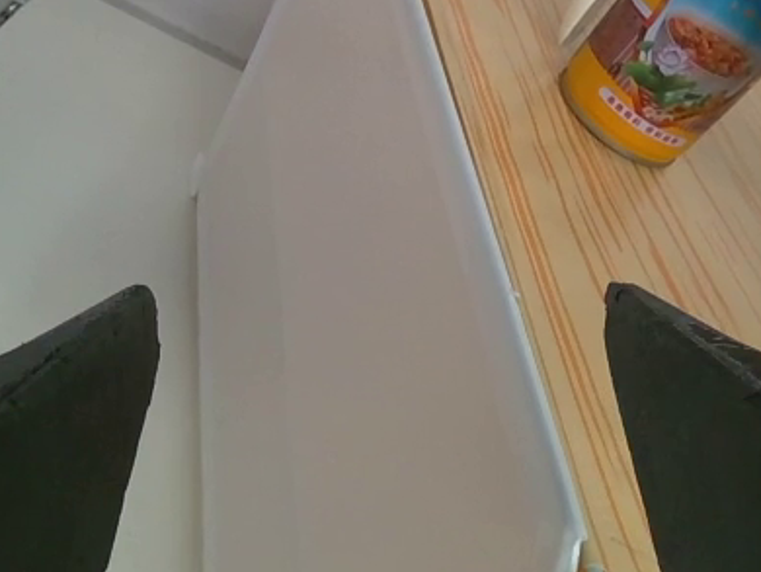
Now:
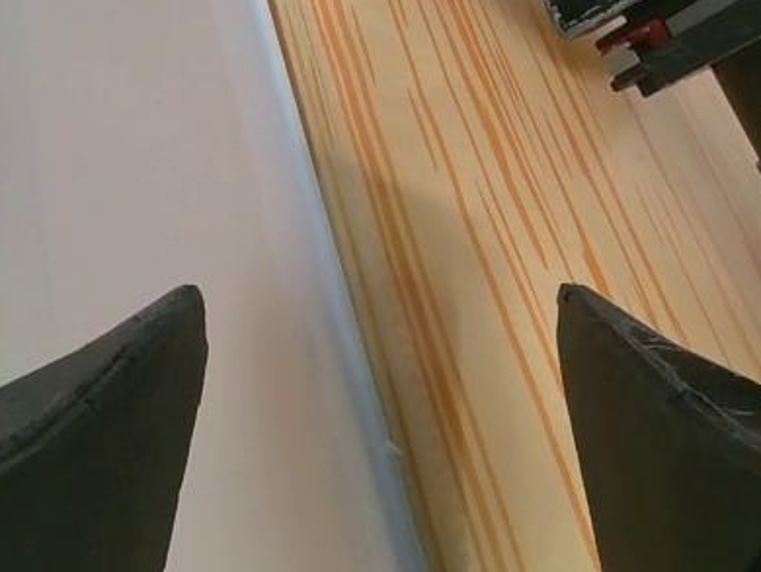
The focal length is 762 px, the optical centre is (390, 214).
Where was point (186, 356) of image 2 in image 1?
on the gripper
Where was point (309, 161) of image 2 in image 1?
[468, 167]
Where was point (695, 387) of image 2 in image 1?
on the gripper
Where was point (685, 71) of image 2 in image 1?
moved
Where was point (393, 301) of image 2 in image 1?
[515, 244]
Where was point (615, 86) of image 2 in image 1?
moved
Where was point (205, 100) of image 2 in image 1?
[405, 147]
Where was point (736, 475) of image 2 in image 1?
on the gripper
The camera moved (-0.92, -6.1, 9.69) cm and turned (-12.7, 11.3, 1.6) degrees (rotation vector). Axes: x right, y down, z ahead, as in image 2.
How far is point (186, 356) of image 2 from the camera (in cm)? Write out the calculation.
Same point in image 1: it moves with the camera, so can't triangulate
Depth ≈ 13.7 cm
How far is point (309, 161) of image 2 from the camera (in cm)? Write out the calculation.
Same point in image 1: (468, 167)
Lens distortion: small
With the camera's turn undone = (468, 167) rotated by (12.7, -11.3, -1.6) degrees = (313, -8)
Parallax in y = -8 - 161 = -169 px
Pixels from centre = -8 - 214 = -222 px
Depth = (focal length × move down - pixels from centre × move ahead) / parallax = (762 × (-6.1) - (-222) × 9.69) / (-169) = (-4648.2 - (-2151.18)) / (-169) = -2497.02 / (-169) = 14.8 cm
